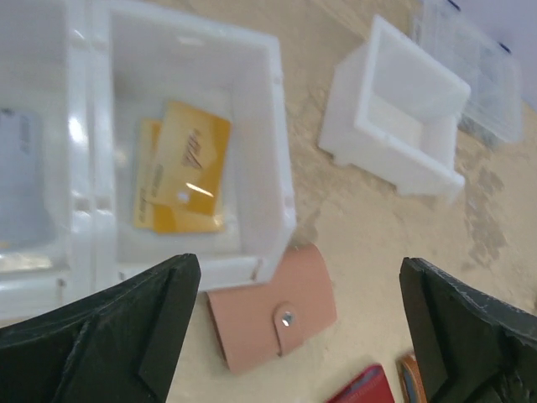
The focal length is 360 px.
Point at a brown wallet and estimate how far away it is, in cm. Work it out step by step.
Pixel: (271, 315)
Endpoints: (219, 338), (330, 279)
Size in the image = √((330 − 219)² + (338 − 279)²) = 126 px
Real size ≈ 10.6 cm
Distance = focal length × real size / size in the image = 360 × 10.6 / 126 = 30.3 cm
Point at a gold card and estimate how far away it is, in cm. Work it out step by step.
Pixel: (190, 155)
Endpoints: (178, 208), (199, 110)
Size in the image = √((199 − 178)² + (208 − 110)²) = 100 px
Real size ≈ 8.4 cm
Distance = focal length × real size / size in the image = 360 × 8.4 / 100 = 30.2 cm
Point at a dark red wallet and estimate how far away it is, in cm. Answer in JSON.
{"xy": [367, 382], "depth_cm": 34.3}
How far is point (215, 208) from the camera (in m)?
0.298
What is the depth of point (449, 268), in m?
0.452
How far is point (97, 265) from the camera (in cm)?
19.7
